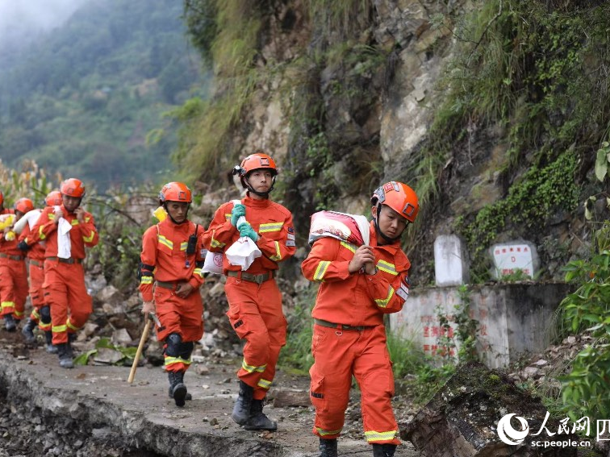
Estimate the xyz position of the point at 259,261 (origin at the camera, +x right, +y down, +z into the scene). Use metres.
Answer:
(-0.37, 0.27, 6.05)

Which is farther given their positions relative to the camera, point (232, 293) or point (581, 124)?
point (581, 124)

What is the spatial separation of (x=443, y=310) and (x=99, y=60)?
60718mm

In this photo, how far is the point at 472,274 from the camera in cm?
833

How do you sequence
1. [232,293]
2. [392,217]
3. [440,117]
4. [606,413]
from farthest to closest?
[440,117], [232,293], [392,217], [606,413]

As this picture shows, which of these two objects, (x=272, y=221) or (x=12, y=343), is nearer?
(x=272, y=221)

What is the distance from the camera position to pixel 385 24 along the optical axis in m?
10.9

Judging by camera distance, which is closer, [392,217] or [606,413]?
[606,413]

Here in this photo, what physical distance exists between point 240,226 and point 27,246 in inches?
243

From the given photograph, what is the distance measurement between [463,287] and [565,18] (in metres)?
3.08

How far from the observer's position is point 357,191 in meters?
11.2

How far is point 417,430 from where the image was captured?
4.84 m

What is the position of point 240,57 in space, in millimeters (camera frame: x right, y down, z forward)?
(-1222, -3220, 14097)

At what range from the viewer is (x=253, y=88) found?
13.9m

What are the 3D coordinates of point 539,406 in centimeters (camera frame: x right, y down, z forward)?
(147, 112, 467)

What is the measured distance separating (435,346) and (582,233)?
193 centimetres

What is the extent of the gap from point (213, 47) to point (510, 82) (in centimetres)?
863

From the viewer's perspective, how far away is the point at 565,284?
23.8 ft

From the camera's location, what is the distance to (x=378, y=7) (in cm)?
1097

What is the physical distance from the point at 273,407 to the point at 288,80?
728 cm

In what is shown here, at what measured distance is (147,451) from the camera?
648cm

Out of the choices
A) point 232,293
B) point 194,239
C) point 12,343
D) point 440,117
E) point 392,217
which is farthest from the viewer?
point 12,343

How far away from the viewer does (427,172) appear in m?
9.36
